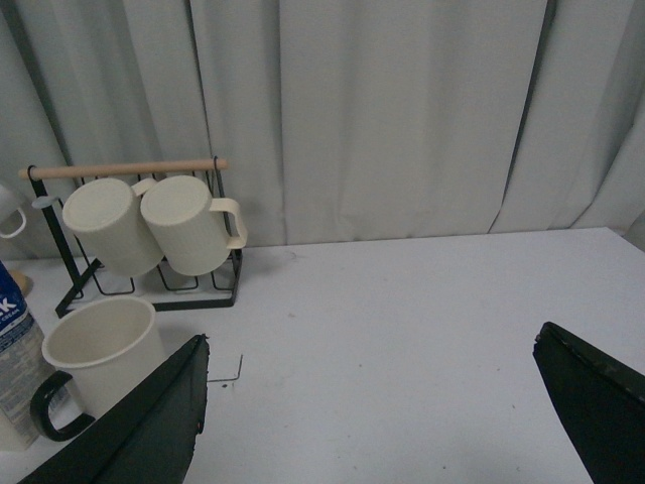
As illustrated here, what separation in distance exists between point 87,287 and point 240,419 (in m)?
0.323

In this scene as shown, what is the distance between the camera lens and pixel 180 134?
527 mm

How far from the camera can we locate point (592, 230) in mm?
688

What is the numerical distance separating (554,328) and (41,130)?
0.621 meters

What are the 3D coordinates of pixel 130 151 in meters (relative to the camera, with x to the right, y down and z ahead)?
(-0.262, -0.129, 0.542)

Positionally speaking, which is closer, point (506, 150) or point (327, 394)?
point (327, 394)

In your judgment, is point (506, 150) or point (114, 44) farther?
point (506, 150)

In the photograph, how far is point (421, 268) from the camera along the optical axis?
1.955 feet

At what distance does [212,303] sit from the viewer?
20.62 inches

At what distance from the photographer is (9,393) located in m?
0.325

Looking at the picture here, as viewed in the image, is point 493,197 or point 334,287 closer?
point 334,287

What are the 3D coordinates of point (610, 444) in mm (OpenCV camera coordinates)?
(56, 38, 77)

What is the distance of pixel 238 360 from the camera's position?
44.5cm

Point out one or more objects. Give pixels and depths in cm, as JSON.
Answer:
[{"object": "cup", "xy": [99, 349], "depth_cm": 40.1}, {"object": "carton", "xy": [15, 364], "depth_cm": 32.4}]

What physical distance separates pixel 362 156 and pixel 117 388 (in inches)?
16.06

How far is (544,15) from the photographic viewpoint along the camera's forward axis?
0.488 meters

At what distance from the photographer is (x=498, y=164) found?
593 mm

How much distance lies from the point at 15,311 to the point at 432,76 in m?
0.512
